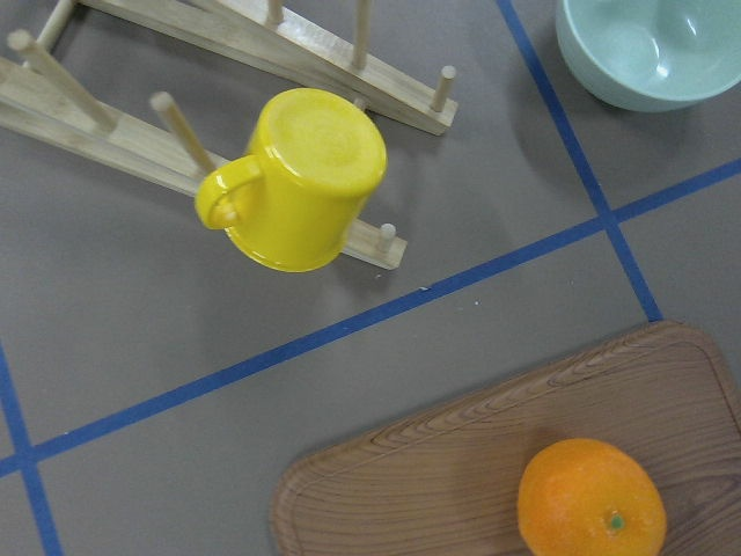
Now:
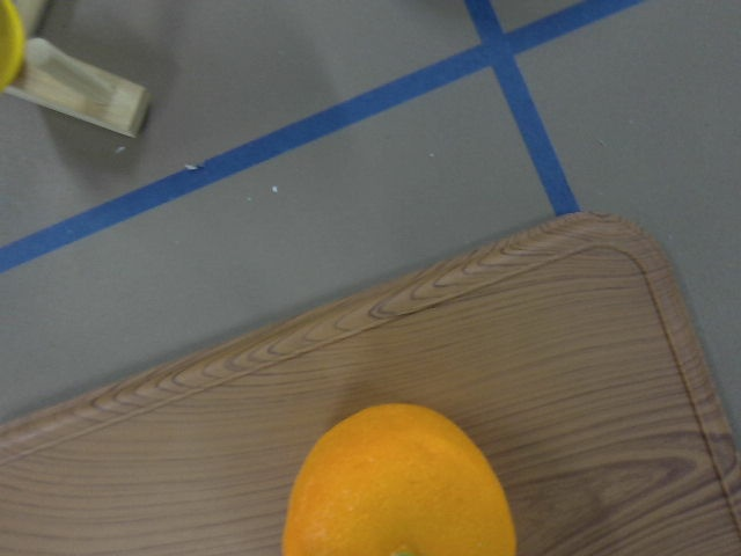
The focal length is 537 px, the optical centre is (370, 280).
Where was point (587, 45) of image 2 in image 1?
[660, 219]
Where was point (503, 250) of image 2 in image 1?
[624, 344]
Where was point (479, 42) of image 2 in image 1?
[597, 215]
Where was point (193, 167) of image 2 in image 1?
[425, 288]
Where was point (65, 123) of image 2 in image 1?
[342, 259]
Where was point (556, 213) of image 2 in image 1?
[649, 320]
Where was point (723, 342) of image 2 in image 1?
out of view
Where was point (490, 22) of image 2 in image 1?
[603, 204]
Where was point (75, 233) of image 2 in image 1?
[349, 330]
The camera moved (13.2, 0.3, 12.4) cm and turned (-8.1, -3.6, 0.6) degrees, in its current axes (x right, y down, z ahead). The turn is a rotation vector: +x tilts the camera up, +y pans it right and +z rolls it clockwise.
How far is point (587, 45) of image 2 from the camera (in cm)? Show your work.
Match in image 1: (660, 219)
Lens distortion: small
Without the rotation = (660, 219) rotated by (8.1, 3.6, -0.6) degrees = (713, 133)
Disparity in x = 713 - 587 = 126 px
Pixels from centre = 713 - 370 = 343 px
Depth = (focal length * move right - pixels from centre * move ahead) / disparity = (537 * 13.2 - 343 * 12.4) / 126 = (7088.4 - 4253.2) / 126 = 2835.2 / 126 = 22.5 cm
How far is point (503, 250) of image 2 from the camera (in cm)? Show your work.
Match in image 1: (624, 344)
Lens distortion: small
Without the rotation = (624, 344) rotated by (8.1, 3.6, -0.6) degrees = (665, 266)
Disparity in x = 665 - 503 = 162 px
Pixels from centre = 665 - 370 = 295 px
Depth = (focal length * move right - pixels from centre * move ahead) / disparity = (537 * 13.2 - 295 * 12.4) / 162 = (7088.4 - 3658) / 162 = 3430.4 / 162 = 21.2 cm
